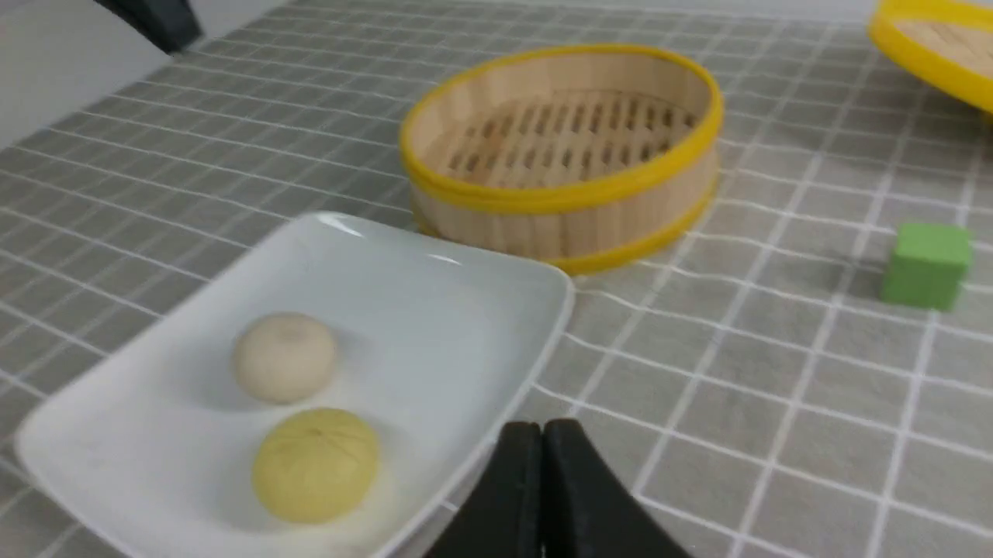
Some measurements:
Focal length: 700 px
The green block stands 3 centimeters high.
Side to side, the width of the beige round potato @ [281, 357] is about 5 centimeters.
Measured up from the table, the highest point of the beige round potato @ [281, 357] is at 5 centimeters.
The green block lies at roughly 36 centimeters from the camera.
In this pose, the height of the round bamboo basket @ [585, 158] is 7 centimeters.
